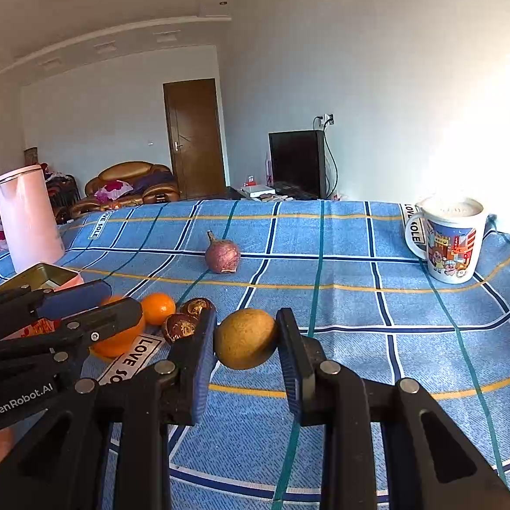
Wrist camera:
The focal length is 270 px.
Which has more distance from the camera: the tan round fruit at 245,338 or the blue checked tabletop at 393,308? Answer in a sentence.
As for the blue checked tabletop and the tan round fruit at 245,338, the farther away is the blue checked tabletop.

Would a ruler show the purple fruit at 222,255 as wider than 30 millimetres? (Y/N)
Y

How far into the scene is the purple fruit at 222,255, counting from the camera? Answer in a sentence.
From the lens, the purple fruit at 222,255 is about 353 millimetres away.

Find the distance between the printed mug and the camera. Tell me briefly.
The printed mug is at a depth of 251 millimetres.

